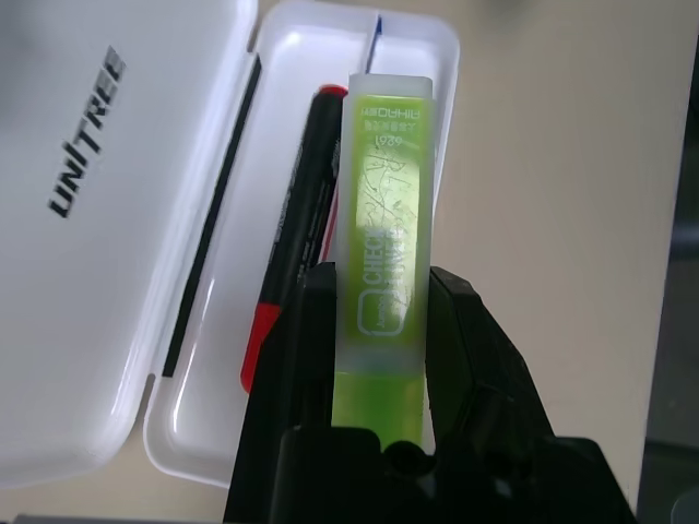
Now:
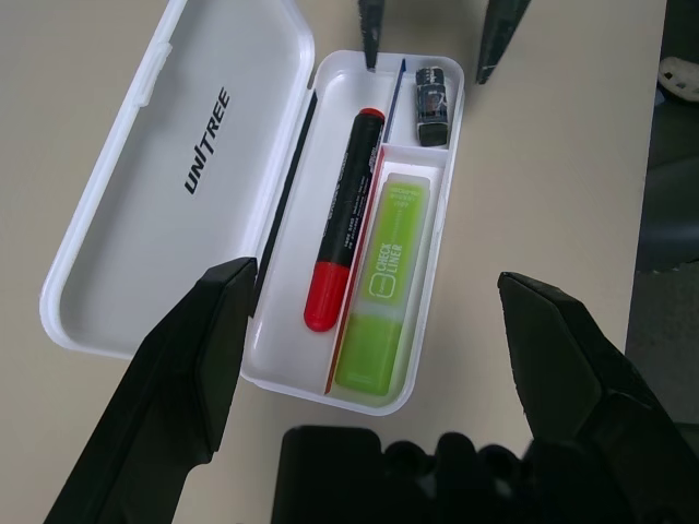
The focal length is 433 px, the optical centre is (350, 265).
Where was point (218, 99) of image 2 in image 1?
[104, 67]
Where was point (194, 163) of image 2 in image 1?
[66, 169]
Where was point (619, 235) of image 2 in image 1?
[651, 271]
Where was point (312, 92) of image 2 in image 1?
[255, 57]
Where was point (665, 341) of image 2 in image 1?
hidden
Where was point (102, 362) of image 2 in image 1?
out of view
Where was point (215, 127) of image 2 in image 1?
[101, 111]
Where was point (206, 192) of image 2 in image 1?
[89, 212]
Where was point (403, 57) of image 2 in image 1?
[379, 13]
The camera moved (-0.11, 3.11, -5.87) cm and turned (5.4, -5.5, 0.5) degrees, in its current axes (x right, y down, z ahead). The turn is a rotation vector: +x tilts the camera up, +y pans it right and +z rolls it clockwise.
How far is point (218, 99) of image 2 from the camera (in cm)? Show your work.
Match in image 1: (104, 67)
Lens distortion: small
Without the rotation = (104, 67) rotated by (-5.4, 5.5, -0.5) degrees = (162, 124)
Shift in x = 162 - 218 = -56 px
Pixels from centre = 162 - 350 = -188 px
Depth = (focal length * move right - pixels from centre * move ahead) / shift = (433 * (-0.11) - (-188) * (-5.87)) / (-56) = (-47.63 - 1103.56) / (-56) = -1151.19 / (-56) = 20.6 cm
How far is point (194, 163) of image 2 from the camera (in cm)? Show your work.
Match in image 1: (66, 169)
Lens distortion: small
Without the rotation = (66, 169) rotated by (-5.4, 5.5, -0.5) degrees = (125, 217)
Shift in x = 125 - 194 = -69 px
Pixels from centre = 125 - 350 = -225 px
Depth = (focal length * move right - pixels from centre * move ahead) / shift = (433 * (-0.11) - (-225) * (-5.87)) / (-69) = (-47.63 - 1320.75) / (-69) = -1368.38 / (-69) = 19.8 cm
